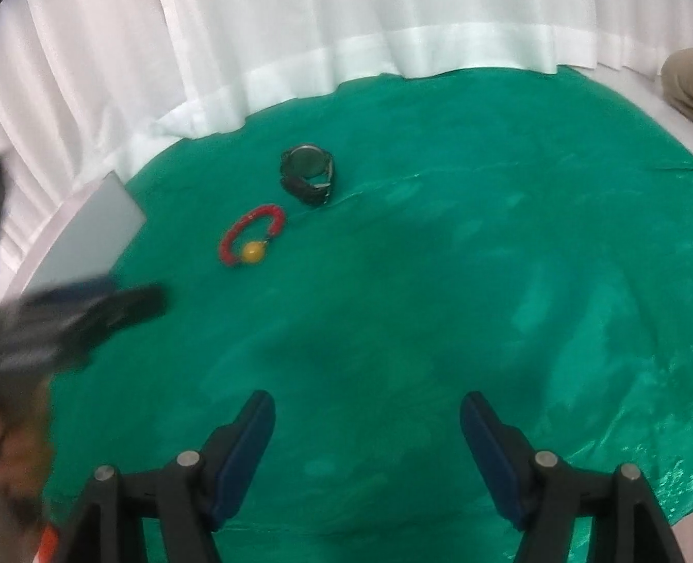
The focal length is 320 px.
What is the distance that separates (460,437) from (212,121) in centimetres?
64.1

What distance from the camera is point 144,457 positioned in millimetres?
165

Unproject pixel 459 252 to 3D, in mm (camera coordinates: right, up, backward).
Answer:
(72, 20, -196)

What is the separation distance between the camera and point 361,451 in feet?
0.444

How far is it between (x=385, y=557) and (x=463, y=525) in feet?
0.122

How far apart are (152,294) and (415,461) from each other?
14.9cm

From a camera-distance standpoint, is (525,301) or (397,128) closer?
(525,301)

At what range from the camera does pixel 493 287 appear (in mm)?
172

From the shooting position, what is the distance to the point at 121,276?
1.083ft

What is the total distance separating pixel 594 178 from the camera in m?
0.205

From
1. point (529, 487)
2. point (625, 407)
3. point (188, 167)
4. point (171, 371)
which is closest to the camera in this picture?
point (529, 487)

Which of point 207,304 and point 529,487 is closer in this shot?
point 529,487

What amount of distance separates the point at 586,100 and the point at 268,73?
1.748ft

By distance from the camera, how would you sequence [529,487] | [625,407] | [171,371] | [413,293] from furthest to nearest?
1. [171,371]
2. [413,293]
3. [625,407]
4. [529,487]

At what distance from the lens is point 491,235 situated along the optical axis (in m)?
0.197

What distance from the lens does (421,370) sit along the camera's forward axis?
0.154 metres

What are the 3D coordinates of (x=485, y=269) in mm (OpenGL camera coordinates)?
(85, 8, -181)

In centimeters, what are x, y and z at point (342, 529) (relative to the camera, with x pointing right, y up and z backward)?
(-0.4, -11.1, -11.1)

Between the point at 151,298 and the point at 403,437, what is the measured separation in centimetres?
14.0

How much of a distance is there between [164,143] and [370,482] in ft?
2.516

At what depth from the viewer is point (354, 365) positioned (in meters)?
0.168

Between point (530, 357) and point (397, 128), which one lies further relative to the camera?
point (397, 128)

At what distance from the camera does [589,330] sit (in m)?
0.134
